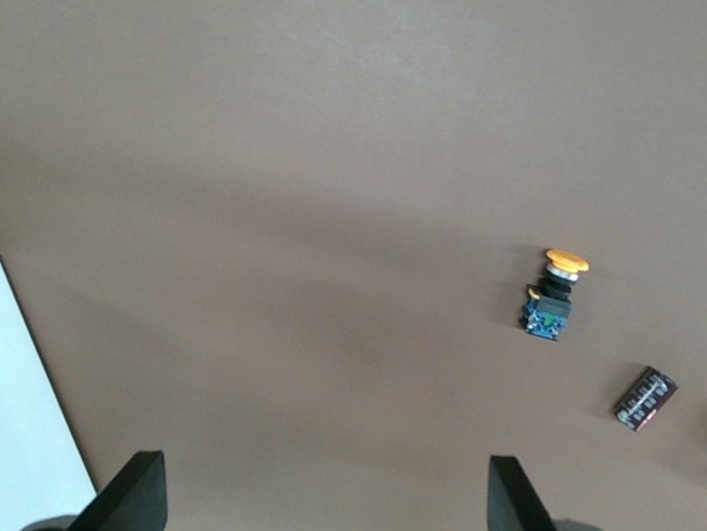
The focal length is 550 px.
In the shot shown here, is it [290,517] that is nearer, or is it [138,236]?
[138,236]

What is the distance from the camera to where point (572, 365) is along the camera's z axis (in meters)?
0.545

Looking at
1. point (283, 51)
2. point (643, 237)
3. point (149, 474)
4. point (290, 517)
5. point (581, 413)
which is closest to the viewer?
point (149, 474)

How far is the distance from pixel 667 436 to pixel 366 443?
317 millimetres

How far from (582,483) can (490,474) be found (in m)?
0.519

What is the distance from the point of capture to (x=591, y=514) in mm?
591

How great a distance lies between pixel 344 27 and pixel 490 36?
0.126 m

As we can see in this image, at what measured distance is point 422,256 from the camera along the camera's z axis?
0.520m

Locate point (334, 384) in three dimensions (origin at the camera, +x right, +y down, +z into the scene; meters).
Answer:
(-0.019, 0.120, 0.555)

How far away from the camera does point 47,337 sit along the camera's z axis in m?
0.549

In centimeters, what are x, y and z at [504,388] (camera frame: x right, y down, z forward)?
(15.4, 12.5, 55.3)

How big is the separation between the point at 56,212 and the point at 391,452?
40.5cm

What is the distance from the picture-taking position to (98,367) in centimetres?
55.6

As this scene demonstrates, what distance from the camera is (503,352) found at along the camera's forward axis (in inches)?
21.38

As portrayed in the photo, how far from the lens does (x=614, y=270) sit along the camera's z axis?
519mm

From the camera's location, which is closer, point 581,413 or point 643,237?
point 643,237

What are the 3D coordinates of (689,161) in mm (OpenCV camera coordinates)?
(307, -95, 491)

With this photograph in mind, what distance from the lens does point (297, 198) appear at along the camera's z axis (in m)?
0.508

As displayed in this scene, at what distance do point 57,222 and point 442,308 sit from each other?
0.373 m

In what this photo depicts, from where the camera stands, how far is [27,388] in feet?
1.736

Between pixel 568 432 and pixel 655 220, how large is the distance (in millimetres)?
232

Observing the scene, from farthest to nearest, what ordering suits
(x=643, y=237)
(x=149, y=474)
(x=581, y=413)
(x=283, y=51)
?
(x=581, y=413) > (x=643, y=237) > (x=283, y=51) > (x=149, y=474)

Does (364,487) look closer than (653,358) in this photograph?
No
